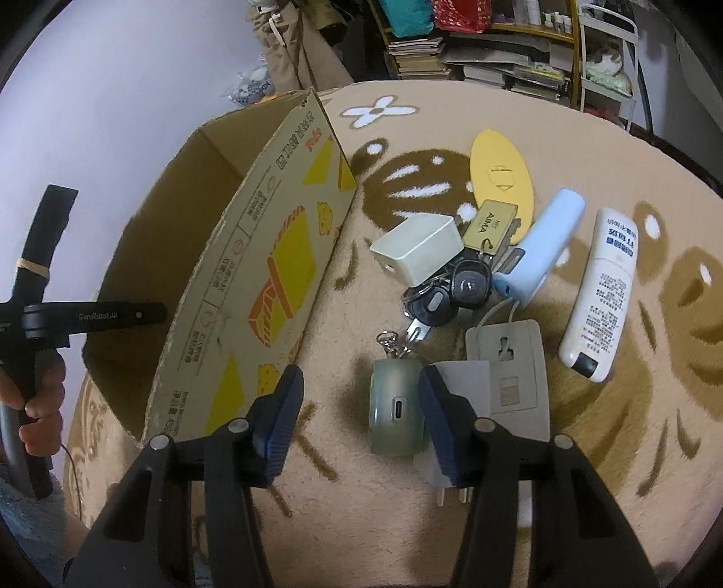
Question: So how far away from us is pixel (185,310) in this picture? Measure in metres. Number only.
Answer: 0.108

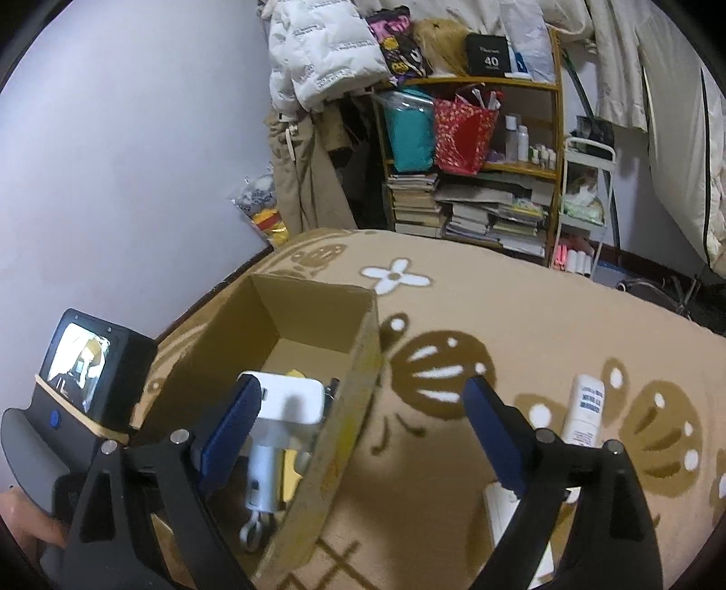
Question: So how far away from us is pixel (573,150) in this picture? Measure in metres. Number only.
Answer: 0.612

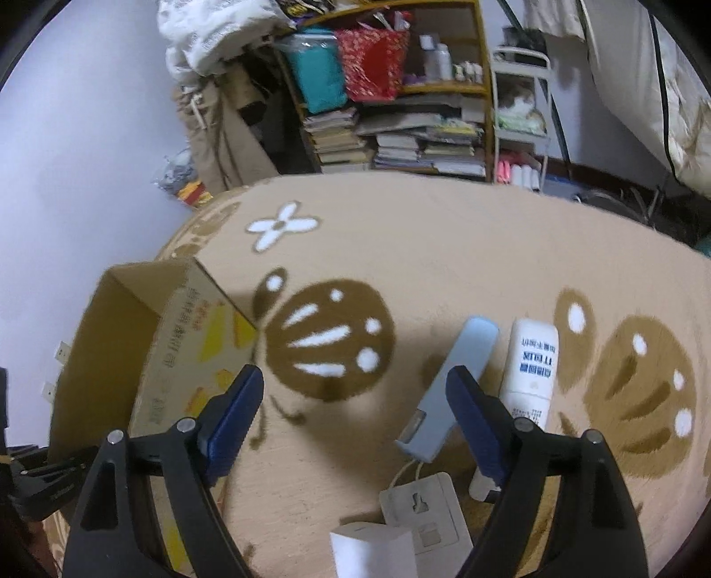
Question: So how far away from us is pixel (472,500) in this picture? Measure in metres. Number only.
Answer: 0.134

